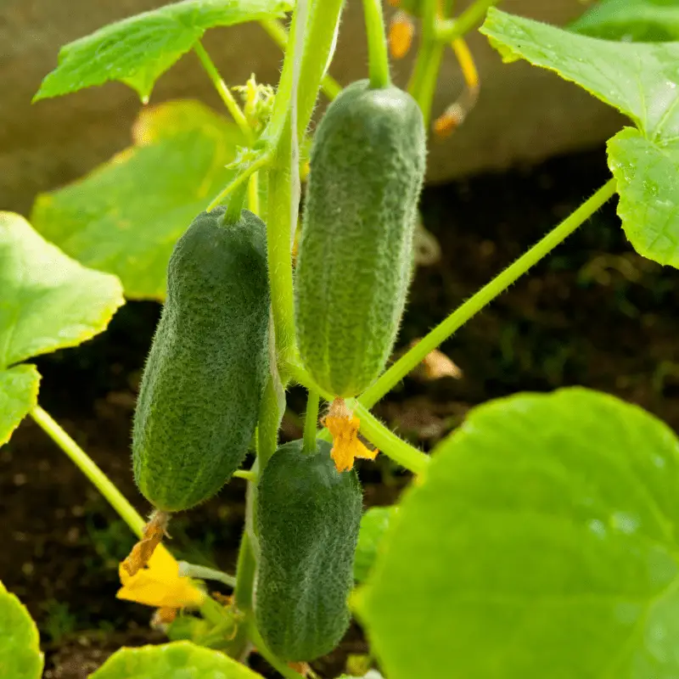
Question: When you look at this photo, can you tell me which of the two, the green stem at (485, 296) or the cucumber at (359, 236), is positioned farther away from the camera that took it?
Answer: The green stem.

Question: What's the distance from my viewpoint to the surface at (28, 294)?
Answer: About 629 mm.

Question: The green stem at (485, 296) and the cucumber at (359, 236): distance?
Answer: About 114 mm.

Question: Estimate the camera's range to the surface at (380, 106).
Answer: About 444 mm.

